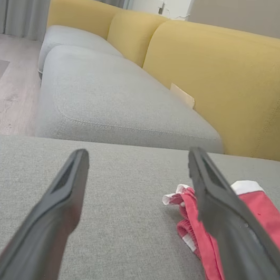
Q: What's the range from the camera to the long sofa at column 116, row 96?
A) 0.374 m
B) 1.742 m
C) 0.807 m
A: C)
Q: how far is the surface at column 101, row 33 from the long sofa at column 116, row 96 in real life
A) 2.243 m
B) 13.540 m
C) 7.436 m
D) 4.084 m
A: A)
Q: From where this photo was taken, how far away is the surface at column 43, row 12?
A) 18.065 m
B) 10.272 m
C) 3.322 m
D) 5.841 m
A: C)
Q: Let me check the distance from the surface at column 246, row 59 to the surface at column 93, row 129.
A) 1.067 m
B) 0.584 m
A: B)
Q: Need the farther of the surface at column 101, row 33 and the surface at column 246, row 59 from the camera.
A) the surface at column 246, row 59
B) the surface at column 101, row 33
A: B)
